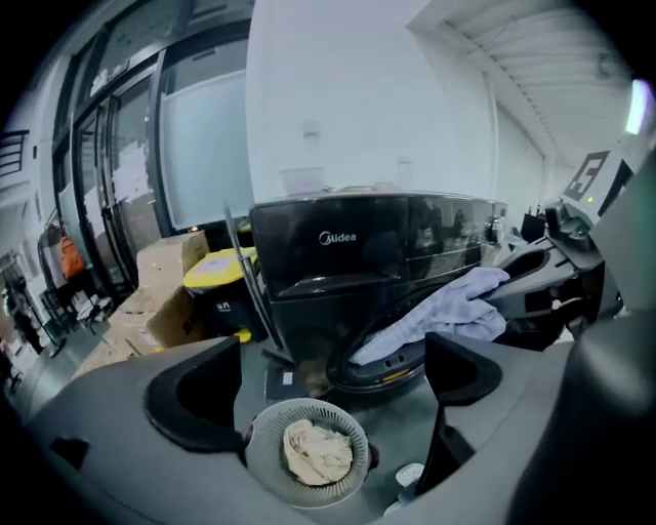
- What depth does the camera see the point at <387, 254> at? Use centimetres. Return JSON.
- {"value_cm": 21.0}
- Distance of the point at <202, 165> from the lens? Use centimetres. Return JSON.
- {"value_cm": 89.1}
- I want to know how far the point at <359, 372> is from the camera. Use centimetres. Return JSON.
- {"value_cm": 42.8}
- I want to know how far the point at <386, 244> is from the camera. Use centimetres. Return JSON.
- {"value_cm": 20.4}
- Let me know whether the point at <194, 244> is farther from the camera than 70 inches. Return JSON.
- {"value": false}
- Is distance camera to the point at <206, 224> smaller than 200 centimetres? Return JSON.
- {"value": true}
